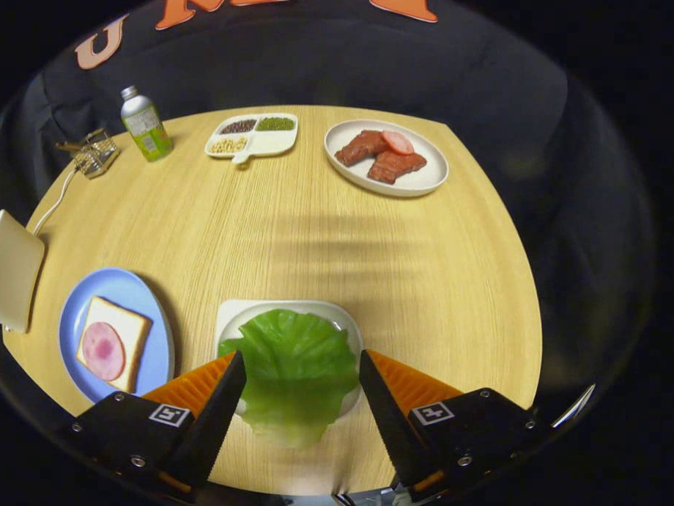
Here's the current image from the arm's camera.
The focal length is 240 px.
Prompt: Give me the range from the camera to the bread seen at x=126, y=328.
[A] 0.167 m
[B] 0.306 m
[C] 0.091 m
[D] 0.560 m
Response: A

Prompt: Depth to the surface at x=359, y=251, please.
[A] 0.102 m
[B] 0.167 m
[C] 0.271 m
Response: C

Prompt: I'd like to know the distance between the surface at x=381, y=339 and the bread seen at x=126, y=328.
[A] 0.268 m
[B] 0.430 m
Response: A

Prompt: Tell me how far it is between the white tray seen at x=230, y=317 and the surface at x=390, y=171.
[A] 0.078 m
[B] 0.040 m
[C] 0.301 m
[D] 0.153 m
Response: C

Prompt: Hey, which is nearer the camera, the white tray seen at x=230, y=317 or the surface at x=390, y=171?
[A] the surface at x=390, y=171
[B] the white tray seen at x=230, y=317
Response: B

Prompt: what is distance of the surface at x=286, y=108 to the camera
[A] 0.228 m
[B] 0.955 m
[C] 0.467 m
[D] 0.112 m
Response: C

